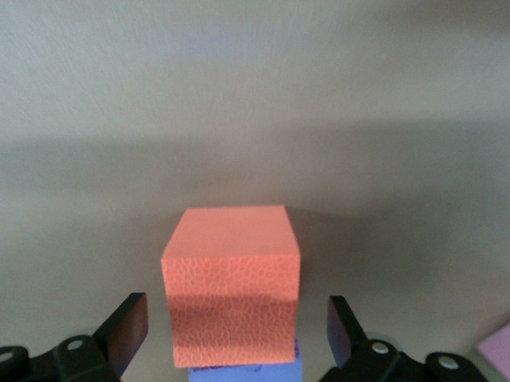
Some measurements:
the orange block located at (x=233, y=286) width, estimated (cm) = 5.5
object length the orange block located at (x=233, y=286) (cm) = 7.9
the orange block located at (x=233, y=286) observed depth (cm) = 12.7
